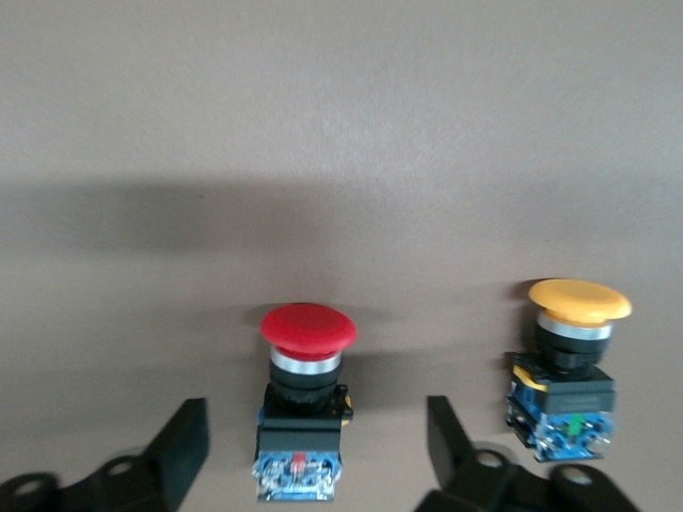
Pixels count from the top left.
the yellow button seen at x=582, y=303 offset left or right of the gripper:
0.108 m right.
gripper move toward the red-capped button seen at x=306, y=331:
0.003 m left, 0.033 m up and 0.005 m back.
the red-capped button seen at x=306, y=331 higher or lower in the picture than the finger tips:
Higher.
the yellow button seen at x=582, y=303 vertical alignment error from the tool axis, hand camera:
0.040 m up.
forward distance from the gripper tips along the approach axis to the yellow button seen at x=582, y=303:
0.007 m.
